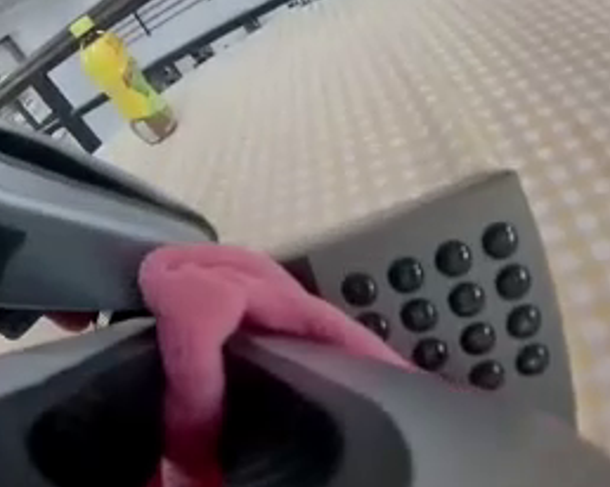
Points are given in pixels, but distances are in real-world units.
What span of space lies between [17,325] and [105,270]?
0.074 m

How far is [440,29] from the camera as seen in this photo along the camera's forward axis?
347 mm

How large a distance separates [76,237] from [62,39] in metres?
1.232

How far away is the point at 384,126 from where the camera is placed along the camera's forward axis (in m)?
0.298

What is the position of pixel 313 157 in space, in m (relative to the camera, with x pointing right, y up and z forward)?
(0.009, 0.074, 0.312)

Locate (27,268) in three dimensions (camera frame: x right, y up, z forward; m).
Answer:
(-0.069, -0.010, 0.075)

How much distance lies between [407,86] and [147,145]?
0.371 meters

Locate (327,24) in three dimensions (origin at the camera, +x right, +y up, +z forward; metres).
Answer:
(0.050, 0.326, 0.487)

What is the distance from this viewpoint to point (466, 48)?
0.310 m

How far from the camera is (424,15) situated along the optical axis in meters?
0.379

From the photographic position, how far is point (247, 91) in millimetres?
456

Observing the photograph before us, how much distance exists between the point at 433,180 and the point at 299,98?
0.206m

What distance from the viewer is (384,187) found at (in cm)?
25.8

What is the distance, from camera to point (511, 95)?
25.5 cm

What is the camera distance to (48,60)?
0.882m

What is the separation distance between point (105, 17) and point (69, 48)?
0.181 m

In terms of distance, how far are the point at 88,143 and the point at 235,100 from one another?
1.085 m

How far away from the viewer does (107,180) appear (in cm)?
11.4
